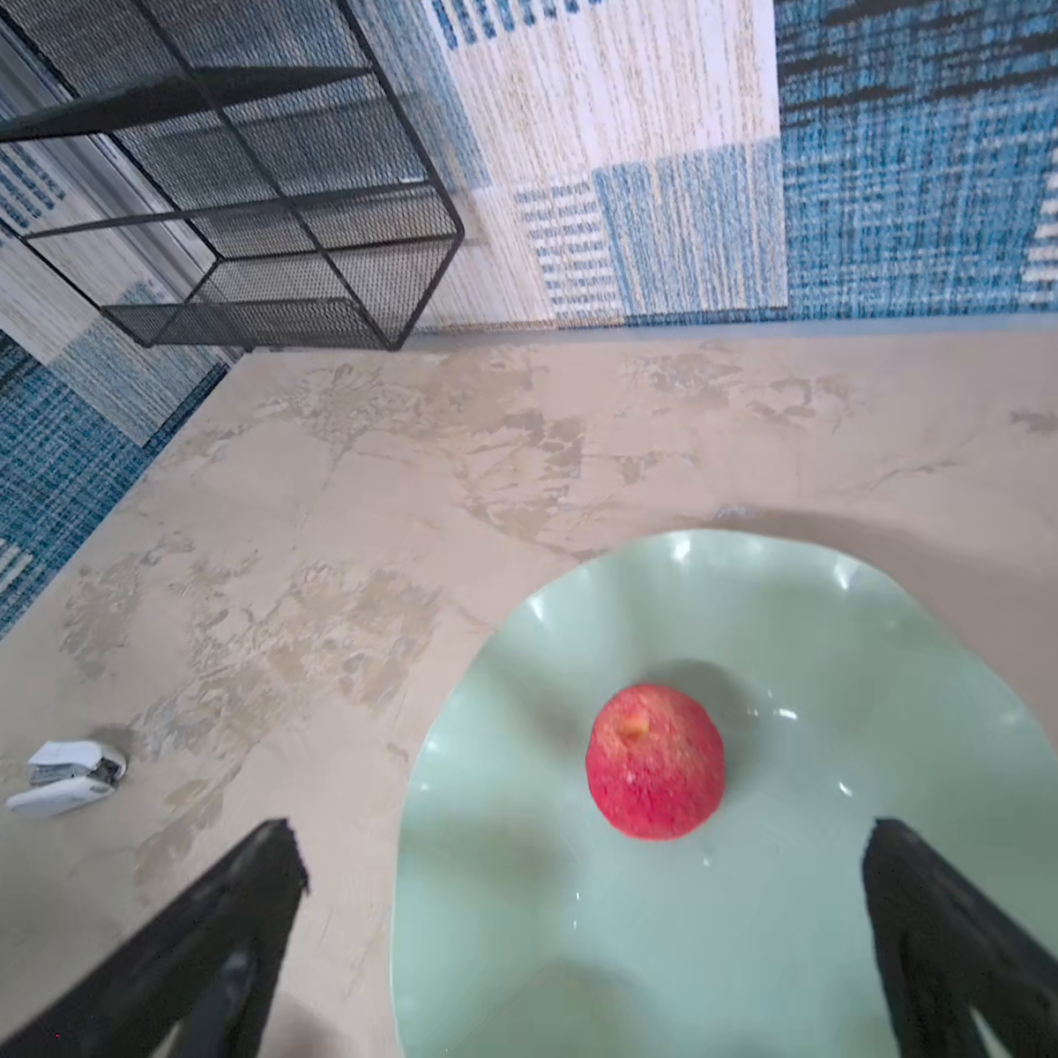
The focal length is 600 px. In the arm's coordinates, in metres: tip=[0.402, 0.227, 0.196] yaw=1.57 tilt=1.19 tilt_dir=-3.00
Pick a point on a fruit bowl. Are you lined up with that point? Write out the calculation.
Fruit bowl: at (576, 938)
Spot straight below the gripper: (728, 974)
Error right in the picture ≈ -0.060 m
Error up in the picture ≈ 0.013 m
Picture right, in the arm's axes = (cos(yaw), sin(yaw)) = (cos(1.57), sin(1.57)) = (0.001, 1.000)
Picture up, in the arm's axes = (-sin(yaw), cos(yaw)) = (-1.000, 0.001)
Move = error right × picture right + error up × picture up = -0.060 × (0.001, 1.000) + 0.013 × (-1.000, 0.001) = (-0.013, -0.060) m
Goal = tip + move = (0.402, 0.227) + (-0.013, -0.060) = (0.389, 0.167) m
Distance to move = √((-0.013)² + (-0.060)²) = 0.061 m
Lined up (within 0.02 m)? 0.061 ≥ 0.02, so no
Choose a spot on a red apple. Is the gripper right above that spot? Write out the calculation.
Red apple: at (658, 751)
Spot straight below the gripper: (728, 974)
Error right in the picture ≈ -0.010 m
Error up in the picture ≈ 0.063 m
Picture right, in the arm's axes = (cos(yaw), sin(yaw)) = (cos(1.57), sin(1.57)) = (0.001, 1.000)
Picture up, in the arm's axes = (-sin(yaw), cos(yaw)) = (-1.000, 0.001)
Move = error right × picture right + error up × picture up = -0.010 × (0.001, 1.000) + 0.063 × (-1.000, 0.001) = (-0.063, -0.010) m
Goal = tip + move = (0.402, 0.227) + (-0.063, -0.010) = (0.339, 0.217) m
Distance to move = √((-0.063)² + (-0.010)²) = 0.064 m
Lined up (within 0.02 m)? 0.064 ≥ 0.02, so no
